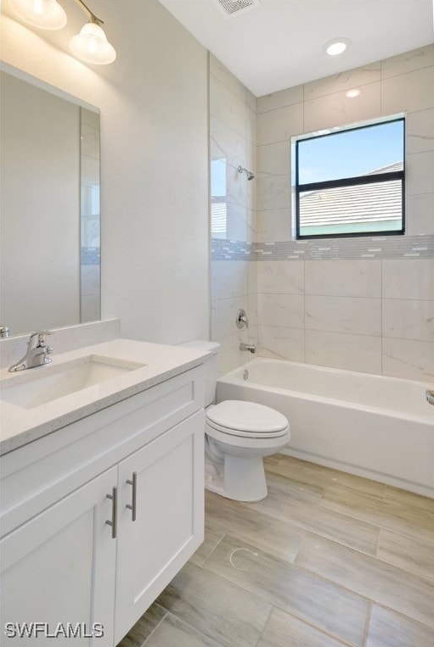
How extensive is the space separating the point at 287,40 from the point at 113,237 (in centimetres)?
181

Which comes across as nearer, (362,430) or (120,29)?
(120,29)

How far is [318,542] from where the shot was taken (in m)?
1.55

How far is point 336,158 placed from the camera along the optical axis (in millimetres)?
2782

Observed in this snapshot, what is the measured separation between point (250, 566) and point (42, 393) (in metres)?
1.10

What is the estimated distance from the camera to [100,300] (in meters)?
1.57

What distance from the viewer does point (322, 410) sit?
7.11 ft

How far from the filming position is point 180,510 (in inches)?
47.0

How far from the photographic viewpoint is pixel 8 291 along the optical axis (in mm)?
1211

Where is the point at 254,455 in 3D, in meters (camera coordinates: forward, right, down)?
(1.76, 0.19, 0.69)

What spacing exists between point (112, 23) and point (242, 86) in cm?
145

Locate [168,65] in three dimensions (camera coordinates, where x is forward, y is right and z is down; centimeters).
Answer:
(193, -28, -148)

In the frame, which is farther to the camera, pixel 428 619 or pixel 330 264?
pixel 330 264

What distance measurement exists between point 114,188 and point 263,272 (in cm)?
172

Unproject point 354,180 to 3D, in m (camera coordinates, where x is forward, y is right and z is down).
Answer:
(2.71, 1.10, -1.15)

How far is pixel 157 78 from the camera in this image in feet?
6.09

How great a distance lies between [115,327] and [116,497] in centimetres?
87

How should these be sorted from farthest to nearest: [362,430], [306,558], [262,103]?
1. [262,103]
2. [362,430]
3. [306,558]

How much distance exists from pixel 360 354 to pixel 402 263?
0.74 metres

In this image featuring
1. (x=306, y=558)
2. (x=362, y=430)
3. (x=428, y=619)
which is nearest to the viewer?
(x=428, y=619)

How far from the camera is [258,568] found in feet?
4.60

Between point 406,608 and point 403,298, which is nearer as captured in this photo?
point 406,608

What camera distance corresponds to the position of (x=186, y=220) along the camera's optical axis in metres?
2.12
